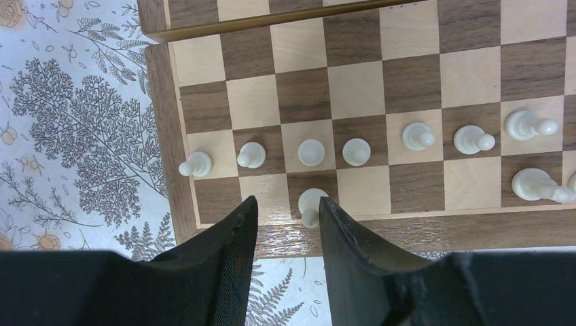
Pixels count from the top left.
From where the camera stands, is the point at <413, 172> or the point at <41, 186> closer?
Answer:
The point at <413, 172>
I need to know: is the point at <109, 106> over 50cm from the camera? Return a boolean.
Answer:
False
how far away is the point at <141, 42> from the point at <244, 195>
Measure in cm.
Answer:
13.4cm
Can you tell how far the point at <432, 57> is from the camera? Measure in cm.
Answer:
16.0cm
